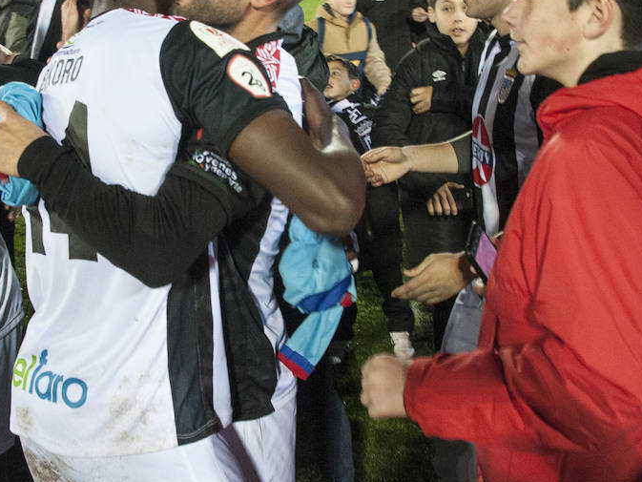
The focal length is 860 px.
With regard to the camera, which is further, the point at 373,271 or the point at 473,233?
the point at 373,271

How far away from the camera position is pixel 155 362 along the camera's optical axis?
1.94 m

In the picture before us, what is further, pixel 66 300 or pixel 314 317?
pixel 314 317

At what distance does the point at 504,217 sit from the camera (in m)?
3.22

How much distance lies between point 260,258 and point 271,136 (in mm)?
615

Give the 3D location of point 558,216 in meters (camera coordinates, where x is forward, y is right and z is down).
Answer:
(1.65, 0.44, -0.05)

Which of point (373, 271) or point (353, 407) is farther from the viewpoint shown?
point (373, 271)

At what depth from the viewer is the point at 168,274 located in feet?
6.00

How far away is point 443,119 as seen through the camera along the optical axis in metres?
5.18

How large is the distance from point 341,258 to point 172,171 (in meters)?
0.75

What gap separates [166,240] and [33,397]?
0.57 metres

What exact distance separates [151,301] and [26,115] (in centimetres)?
50

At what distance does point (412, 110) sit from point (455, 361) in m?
3.66

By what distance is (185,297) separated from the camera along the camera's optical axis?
199cm

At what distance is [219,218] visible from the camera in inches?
72.5

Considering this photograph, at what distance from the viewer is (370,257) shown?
5.90m

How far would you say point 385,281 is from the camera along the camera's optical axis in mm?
5883

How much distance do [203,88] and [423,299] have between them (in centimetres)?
107

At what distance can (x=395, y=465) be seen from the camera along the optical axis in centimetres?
448

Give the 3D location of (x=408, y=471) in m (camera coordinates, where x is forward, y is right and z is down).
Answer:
(4.43, 0.43, 1.15)

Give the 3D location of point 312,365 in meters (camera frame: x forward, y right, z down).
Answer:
(2.49, -0.03, 0.35)

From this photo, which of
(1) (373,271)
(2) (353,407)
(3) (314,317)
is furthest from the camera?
(1) (373,271)

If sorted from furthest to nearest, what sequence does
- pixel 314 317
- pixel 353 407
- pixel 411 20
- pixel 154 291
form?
pixel 411 20
pixel 353 407
pixel 314 317
pixel 154 291
